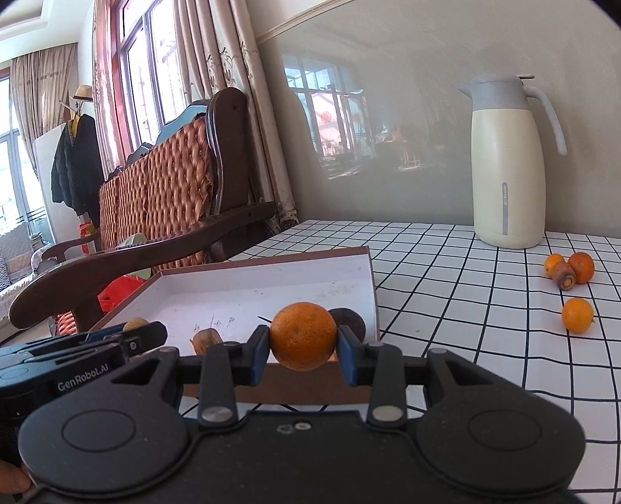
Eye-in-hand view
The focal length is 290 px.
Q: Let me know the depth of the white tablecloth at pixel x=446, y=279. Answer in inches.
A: 13.4 in.
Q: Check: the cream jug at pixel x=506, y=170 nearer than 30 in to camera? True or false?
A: True.
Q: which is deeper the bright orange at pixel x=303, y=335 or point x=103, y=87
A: Point x=103, y=87.
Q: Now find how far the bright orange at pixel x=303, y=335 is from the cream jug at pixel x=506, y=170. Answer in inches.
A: 15.5 in.
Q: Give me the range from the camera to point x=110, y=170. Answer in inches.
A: 63.2 in.
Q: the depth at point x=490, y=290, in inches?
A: 11.5 in.
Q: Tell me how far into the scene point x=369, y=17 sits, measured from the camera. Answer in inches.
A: 18.0 in.
